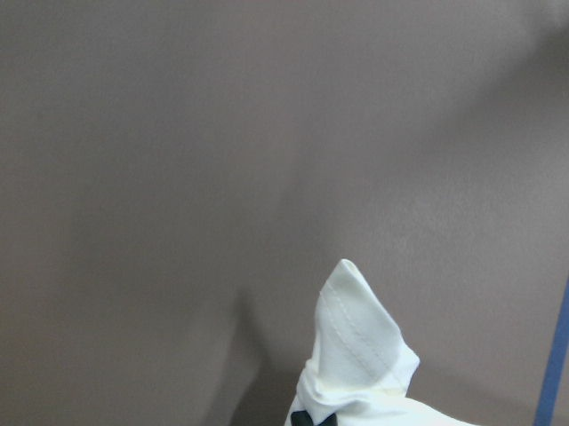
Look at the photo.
Weighing pixel (521, 80) against pixel (458, 339) for camera distance, the nearer is pixel (458, 339).
